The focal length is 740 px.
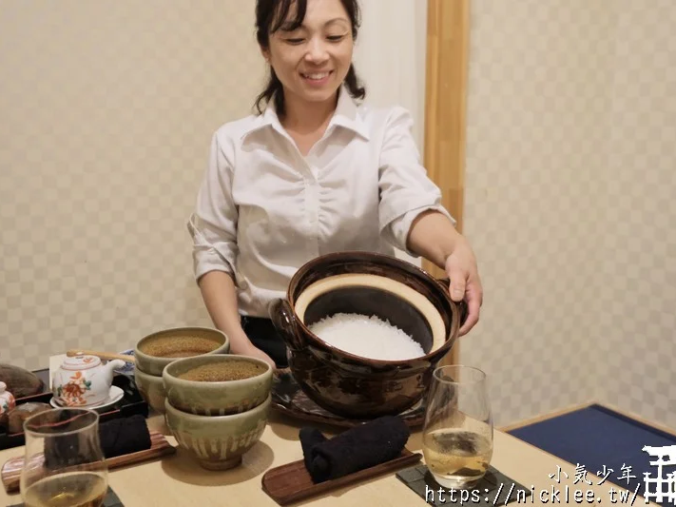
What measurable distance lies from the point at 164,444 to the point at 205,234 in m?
0.76

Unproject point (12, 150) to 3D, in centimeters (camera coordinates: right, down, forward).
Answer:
(-101, -32, 229)

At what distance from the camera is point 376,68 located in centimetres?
249

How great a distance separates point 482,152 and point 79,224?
5.06ft

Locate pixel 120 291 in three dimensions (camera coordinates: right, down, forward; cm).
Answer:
(-75, 13, 254)

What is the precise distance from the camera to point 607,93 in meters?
3.14

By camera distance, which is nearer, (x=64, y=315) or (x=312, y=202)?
(x=312, y=202)

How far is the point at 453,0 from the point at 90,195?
144 centimetres

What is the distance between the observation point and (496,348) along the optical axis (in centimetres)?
314

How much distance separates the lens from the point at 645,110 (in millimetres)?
2970

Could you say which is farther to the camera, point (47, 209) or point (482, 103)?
point (482, 103)

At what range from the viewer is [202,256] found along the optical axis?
178cm

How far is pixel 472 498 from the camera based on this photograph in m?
1.01

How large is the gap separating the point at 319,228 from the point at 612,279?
1958 mm

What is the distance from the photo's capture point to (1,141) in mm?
2266

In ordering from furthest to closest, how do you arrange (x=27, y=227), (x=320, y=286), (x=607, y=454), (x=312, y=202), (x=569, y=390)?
1. (x=569, y=390)
2. (x=607, y=454)
3. (x=27, y=227)
4. (x=312, y=202)
5. (x=320, y=286)

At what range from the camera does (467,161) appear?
9.53 feet

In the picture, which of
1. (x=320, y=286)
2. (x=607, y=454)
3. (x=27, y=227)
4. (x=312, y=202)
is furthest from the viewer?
(x=607, y=454)

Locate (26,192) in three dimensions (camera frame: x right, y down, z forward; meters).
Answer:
(-0.98, -0.19, 2.33)

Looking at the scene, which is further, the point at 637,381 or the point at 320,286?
the point at 637,381

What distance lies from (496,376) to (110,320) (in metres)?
1.60

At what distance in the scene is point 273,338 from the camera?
1.77 metres

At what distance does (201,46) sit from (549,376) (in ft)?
6.65
